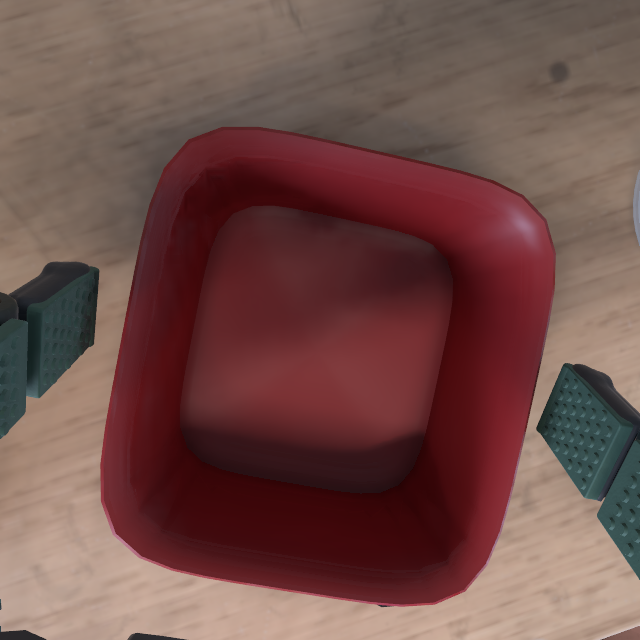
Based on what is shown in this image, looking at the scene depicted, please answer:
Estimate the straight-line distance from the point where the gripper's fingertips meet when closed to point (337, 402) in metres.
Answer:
0.054

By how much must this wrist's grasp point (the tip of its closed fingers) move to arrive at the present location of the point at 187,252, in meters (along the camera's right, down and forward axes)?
(-0.046, -0.031, 0.012)

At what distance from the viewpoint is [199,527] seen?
0.174m

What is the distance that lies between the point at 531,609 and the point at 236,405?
148mm

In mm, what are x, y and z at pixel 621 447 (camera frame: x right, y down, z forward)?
(76, 32, 143)

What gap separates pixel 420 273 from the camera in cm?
21.8

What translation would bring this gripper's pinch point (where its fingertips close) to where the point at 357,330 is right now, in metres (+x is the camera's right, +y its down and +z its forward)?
(0.011, -0.006, 0.048)

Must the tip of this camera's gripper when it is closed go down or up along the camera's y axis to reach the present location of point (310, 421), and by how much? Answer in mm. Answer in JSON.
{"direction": "down", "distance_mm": 29}

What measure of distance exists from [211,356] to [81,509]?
7.7cm

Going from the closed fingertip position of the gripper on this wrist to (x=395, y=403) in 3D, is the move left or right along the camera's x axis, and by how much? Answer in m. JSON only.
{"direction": "right", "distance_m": 0.026}

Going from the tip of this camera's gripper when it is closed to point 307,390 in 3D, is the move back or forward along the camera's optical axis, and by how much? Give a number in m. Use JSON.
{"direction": "forward", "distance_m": 0.047}

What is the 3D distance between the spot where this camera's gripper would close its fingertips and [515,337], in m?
0.056

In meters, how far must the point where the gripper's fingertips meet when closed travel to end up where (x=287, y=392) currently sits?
0.053

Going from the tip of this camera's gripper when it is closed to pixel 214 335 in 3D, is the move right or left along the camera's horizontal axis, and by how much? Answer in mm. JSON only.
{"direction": "left", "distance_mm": 43}

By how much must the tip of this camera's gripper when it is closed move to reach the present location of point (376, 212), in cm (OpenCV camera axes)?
(1.6, -4.7, 2.6)

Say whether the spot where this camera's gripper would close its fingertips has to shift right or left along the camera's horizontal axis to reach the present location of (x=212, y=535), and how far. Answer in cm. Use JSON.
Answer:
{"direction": "left", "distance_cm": 3.6}

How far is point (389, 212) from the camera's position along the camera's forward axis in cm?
19.4

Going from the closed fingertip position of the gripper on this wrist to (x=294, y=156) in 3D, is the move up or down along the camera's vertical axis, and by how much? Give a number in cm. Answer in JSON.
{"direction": "up", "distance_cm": 5.6}

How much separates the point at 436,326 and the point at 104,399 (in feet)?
0.426

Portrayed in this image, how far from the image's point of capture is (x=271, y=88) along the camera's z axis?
0.213 meters
